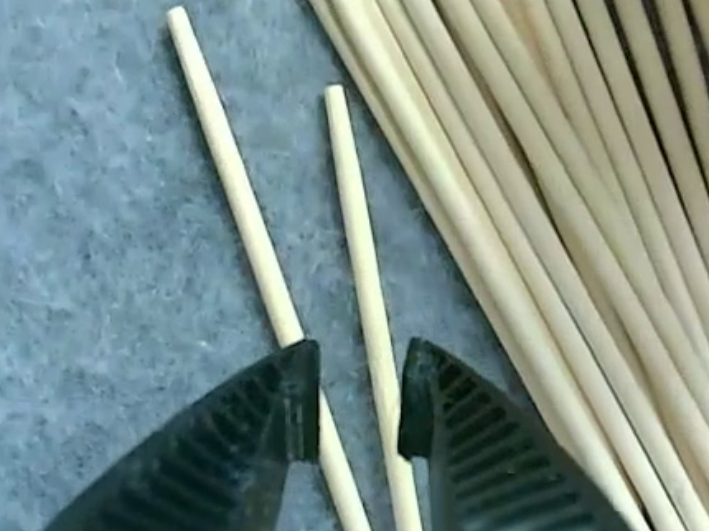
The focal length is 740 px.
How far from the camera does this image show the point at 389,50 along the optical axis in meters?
0.164

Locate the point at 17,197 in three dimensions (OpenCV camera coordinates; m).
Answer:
(-0.074, -0.015, 0.165)

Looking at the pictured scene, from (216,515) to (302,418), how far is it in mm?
31

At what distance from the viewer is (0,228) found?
6.48 inches

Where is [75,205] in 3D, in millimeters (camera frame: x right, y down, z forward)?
(-62, -13, 165)

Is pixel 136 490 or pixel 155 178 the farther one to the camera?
pixel 155 178

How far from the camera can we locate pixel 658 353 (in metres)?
0.168

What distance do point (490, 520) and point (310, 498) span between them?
0.090 metres

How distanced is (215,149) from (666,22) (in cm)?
10.7

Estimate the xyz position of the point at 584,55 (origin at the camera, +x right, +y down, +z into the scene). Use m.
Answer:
(0.052, -0.048, 0.166)

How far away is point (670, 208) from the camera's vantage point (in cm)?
16.9

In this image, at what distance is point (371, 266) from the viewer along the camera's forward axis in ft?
0.546

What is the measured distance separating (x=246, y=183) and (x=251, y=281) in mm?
22

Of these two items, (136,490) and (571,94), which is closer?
(136,490)

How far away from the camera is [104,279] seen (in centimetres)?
16.6

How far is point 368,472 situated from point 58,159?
0.098 meters

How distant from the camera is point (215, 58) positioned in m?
0.165

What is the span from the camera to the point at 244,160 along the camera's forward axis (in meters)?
0.167

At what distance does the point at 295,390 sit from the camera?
4.59 inches

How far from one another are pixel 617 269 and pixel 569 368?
0.081 feet
